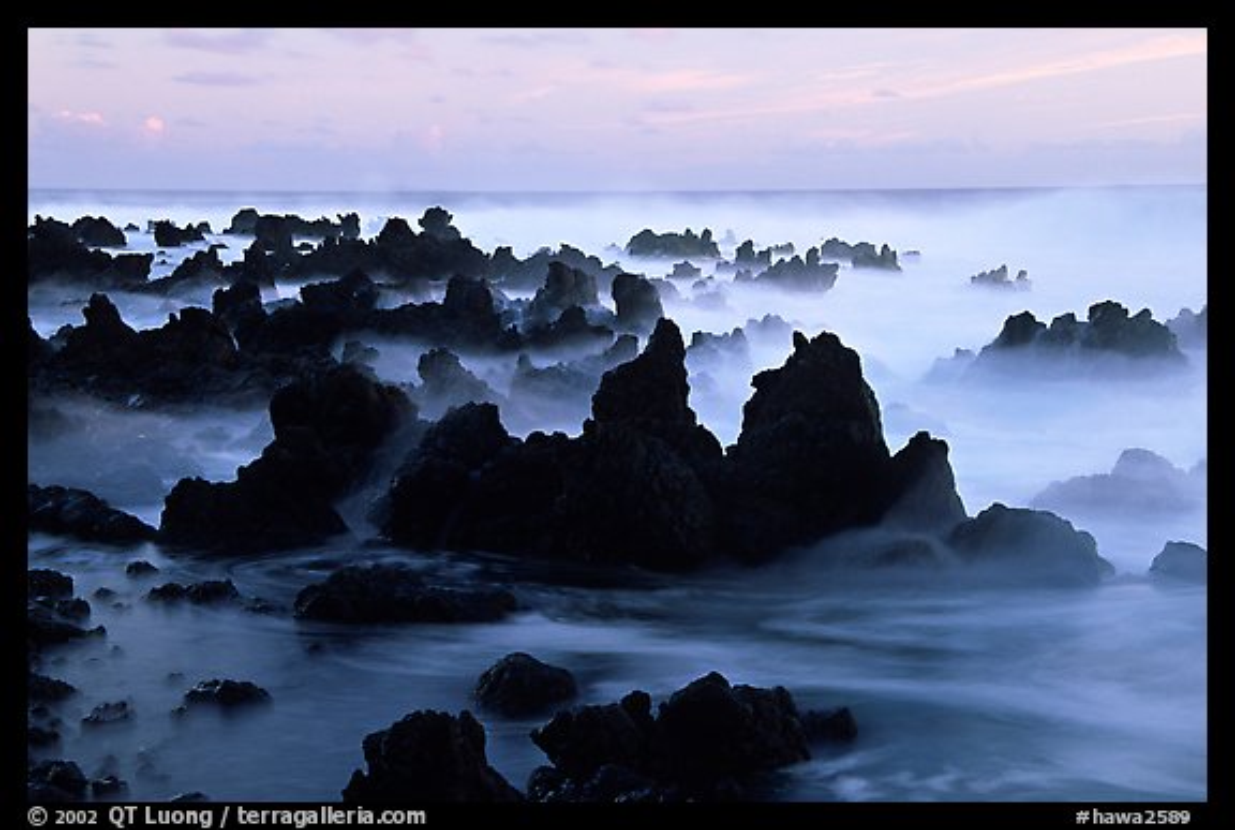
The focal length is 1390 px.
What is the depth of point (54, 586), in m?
9.297
